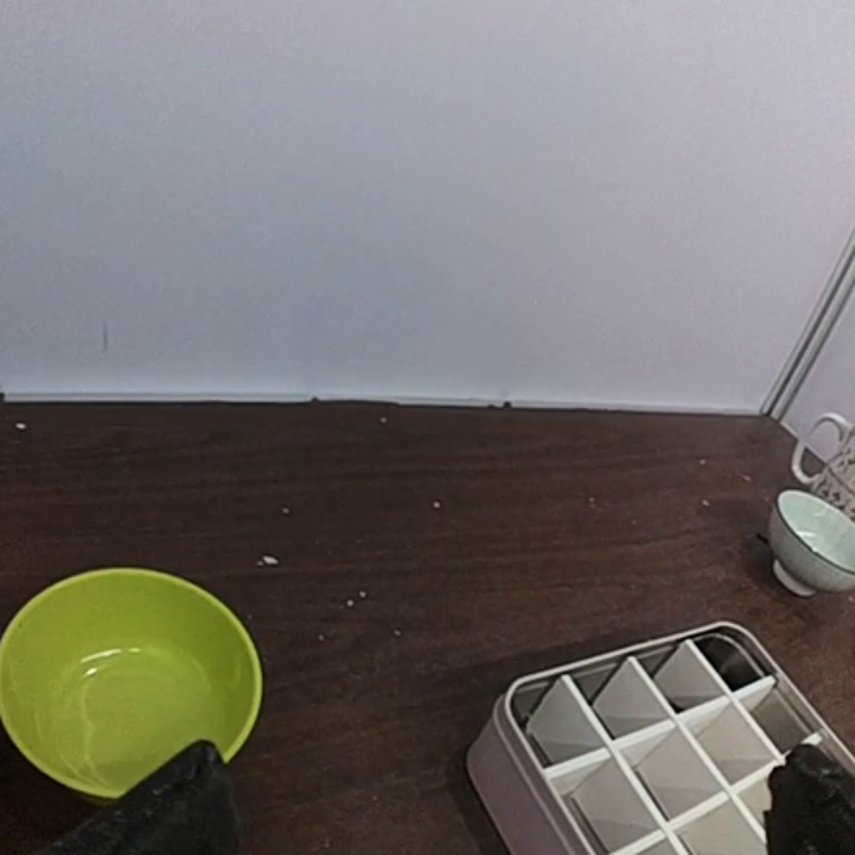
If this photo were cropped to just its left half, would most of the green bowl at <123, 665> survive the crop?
Yes
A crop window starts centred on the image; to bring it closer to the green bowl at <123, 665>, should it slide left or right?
Left
